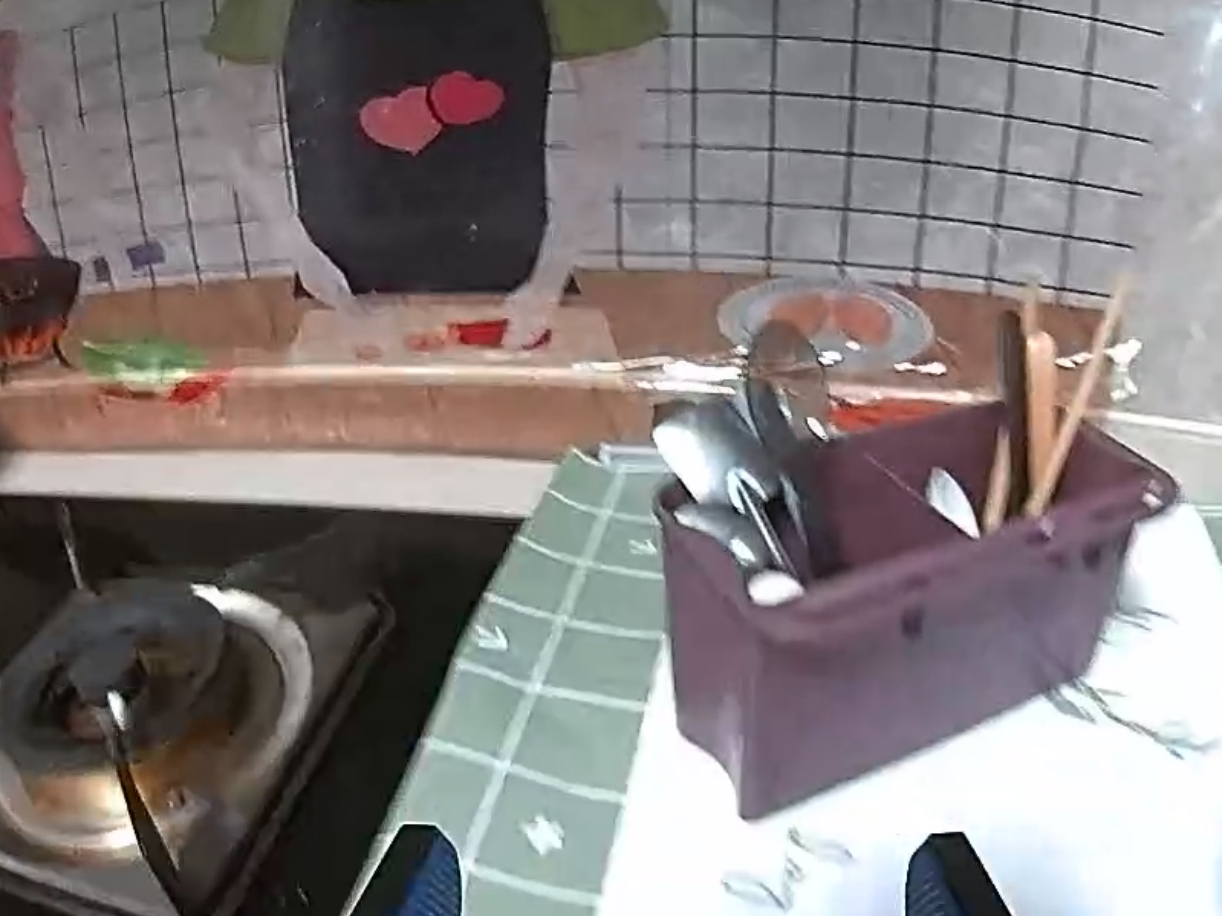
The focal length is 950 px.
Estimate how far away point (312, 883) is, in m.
0.306
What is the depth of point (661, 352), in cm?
53.0
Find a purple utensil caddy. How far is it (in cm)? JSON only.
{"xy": [933, 627], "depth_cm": 31.8}
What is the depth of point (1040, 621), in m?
0.353
